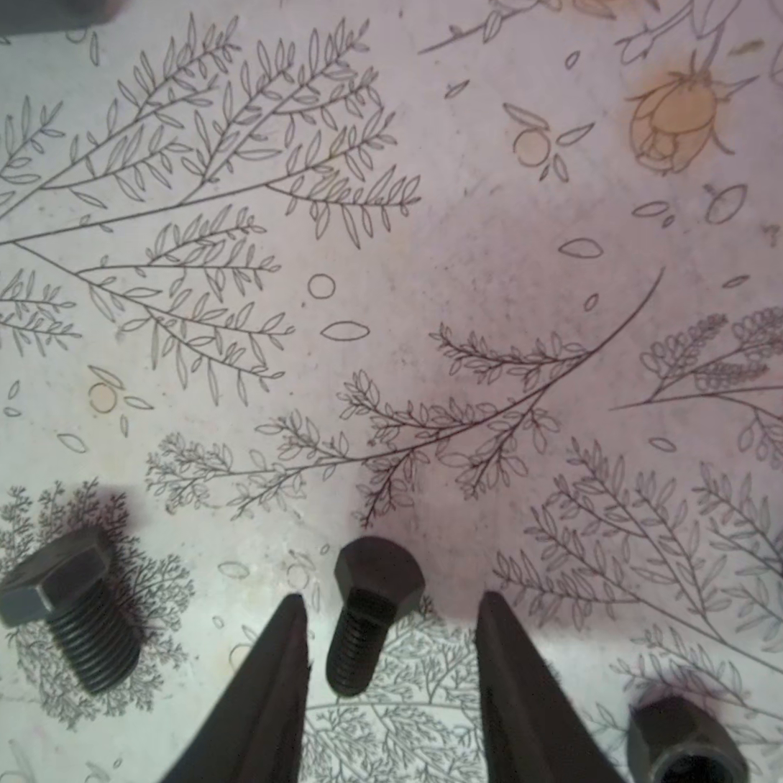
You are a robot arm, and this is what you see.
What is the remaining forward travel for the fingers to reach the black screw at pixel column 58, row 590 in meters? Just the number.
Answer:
0.011
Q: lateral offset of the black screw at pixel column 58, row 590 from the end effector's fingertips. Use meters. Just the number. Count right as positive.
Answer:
-0.072
